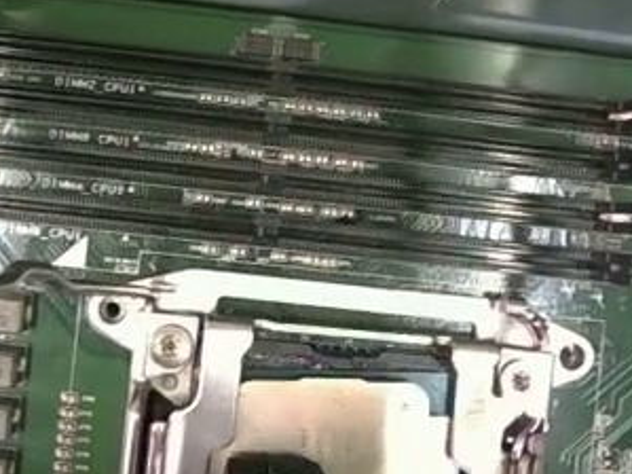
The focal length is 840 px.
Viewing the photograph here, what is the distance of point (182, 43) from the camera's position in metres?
0.16

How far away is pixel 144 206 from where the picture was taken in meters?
0.17

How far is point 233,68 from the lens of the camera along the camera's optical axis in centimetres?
16.6

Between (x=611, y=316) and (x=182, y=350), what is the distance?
89mm

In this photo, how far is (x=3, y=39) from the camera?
0.512 ft

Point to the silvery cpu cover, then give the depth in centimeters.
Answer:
(174, 424), 16.2 centimeters

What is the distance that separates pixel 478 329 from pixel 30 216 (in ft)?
0.30

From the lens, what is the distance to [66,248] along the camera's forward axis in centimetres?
16.3

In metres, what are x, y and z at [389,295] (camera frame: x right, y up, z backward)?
(0.014, -0.011, -0.173)

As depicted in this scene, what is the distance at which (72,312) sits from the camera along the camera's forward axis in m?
0.16

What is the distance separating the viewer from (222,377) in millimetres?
163

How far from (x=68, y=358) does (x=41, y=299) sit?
0.01 metres

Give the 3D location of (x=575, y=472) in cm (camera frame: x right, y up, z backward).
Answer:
(5.3, -4.8, -18.3)

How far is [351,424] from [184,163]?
0.197ft

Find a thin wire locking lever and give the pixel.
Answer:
[60,280]

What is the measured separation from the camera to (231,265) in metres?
0.17
